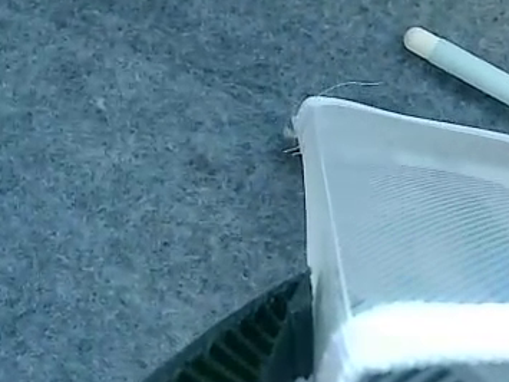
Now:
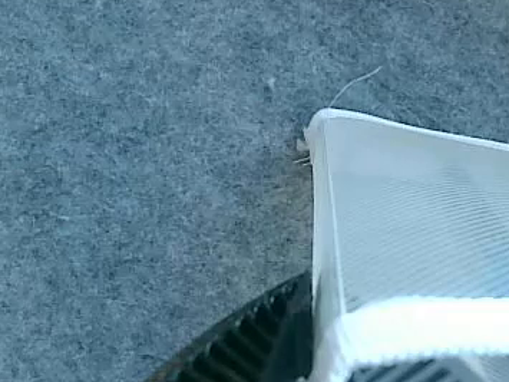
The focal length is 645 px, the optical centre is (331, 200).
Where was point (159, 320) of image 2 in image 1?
[71, 359]
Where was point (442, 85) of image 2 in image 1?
[262, 50]
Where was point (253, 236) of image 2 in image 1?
[132, 251]
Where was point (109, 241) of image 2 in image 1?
out of view
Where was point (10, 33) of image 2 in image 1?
out of view
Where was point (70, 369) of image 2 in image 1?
out of view
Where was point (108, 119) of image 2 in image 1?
out of view
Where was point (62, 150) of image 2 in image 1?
out of view
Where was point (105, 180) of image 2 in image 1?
out of view
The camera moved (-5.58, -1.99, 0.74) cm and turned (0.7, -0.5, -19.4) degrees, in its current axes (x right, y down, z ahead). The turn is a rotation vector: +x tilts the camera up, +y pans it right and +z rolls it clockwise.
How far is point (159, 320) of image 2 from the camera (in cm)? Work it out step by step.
Match in image 1: (71, 359)
Lens distortion: small
Without the rotation = (71, 359) rotated by (-0.7, 0.5, 19.4) degrees = (38, 272)
Disparity in x = 38 − 159 = -121 px
Pixels from centre = 38 − 331 = -293 px
Depth = (focal length × move right − pixels from centre × move ahead) / disparity = (645 × (-5.58) − (-293) × 0.74) / (-121) = (-3599.1 − (-216.82)) / (-121) = -3382.28 / (-121) = 28.0 cm
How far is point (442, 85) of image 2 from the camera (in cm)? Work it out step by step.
Match in image 1: (262, 50)
Lens distortion: small
Without the rotation = (262, 50) rotated by (-0.7, 0.5, 19.4) degrees = (320, 45)
Disparity in x = 320 − 442 = -122 px
Pixels from centre = 320 − 331 = -11 px
Depth = (focal length × move right − pixels from centre × move ahead) / disparity = (645 × (-5.58) − (-11) × 0.74) / (-122) = (-3599.1 − (-8.14)) / (-122) = -3590.96 / (-122) = 29.4 cm
